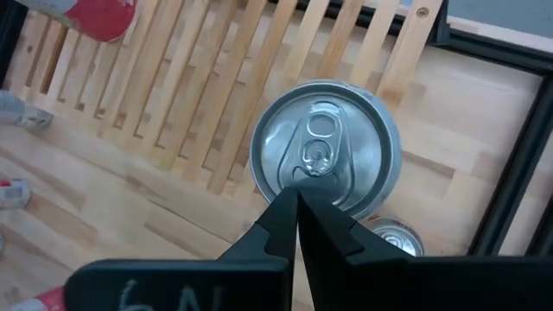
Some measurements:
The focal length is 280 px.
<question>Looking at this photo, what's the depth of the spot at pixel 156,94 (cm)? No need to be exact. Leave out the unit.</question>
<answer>27</answer>
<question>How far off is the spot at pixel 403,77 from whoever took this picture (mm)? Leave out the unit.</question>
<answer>215</answer>
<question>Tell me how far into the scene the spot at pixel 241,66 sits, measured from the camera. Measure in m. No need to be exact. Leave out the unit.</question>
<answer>0.25</answer>
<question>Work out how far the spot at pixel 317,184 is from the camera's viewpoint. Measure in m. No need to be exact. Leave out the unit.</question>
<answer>0.11</answer>
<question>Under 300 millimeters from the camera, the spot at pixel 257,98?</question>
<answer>yes</answer>
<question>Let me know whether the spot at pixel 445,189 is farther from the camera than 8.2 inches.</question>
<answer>yes</answer>
